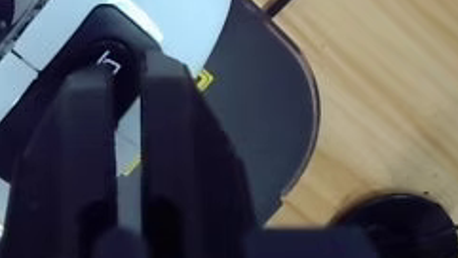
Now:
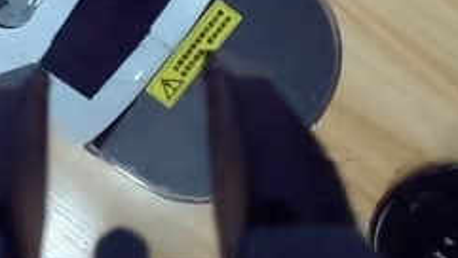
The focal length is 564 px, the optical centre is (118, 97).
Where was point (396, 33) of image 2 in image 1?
[352, 60]
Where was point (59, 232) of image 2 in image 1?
out of view
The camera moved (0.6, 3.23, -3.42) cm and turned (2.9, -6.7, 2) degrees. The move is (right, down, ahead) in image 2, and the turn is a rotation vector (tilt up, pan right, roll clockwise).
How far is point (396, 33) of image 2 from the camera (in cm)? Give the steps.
In image 1: (352, 60)
Lens distortion: small
Without the rotation = (352, 60) rotated by (-2.9, 6.7, -2) degrees = (432, 78)
Disparity in y = 78 - 33 = 45 px
Pixels from centre = 78 - 97 = -19 px
Depth = (focal length × move down - pixels from centre × move ahead) / disparity = (564 × 3.23 - (-19) × (-3.42)) / 45 = (1821.72 - 64.98) / 45 = 1756.74 / 45 = 39.0 cm
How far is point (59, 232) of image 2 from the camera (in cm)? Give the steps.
In image 1: out of view, so can't triangulate
Estimated depth ≈ 41.0 cm
